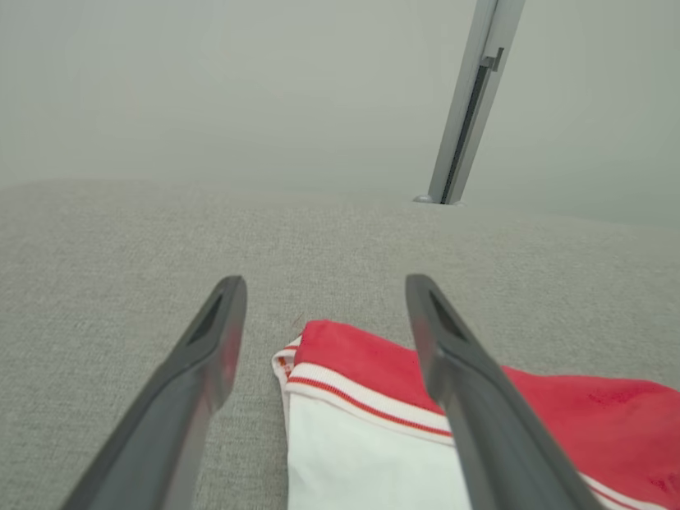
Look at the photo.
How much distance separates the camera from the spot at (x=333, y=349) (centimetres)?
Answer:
Around 21.0 cm
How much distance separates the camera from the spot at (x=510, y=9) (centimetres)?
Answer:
Around 60.4 cm
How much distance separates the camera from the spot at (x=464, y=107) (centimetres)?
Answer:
Around 69.5 cm
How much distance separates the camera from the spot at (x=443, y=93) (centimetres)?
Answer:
Around 68.1 cm
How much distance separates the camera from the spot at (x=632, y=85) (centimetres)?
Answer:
Around 64.7 cm
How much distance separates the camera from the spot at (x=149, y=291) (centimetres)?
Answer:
Around 26.4 cm
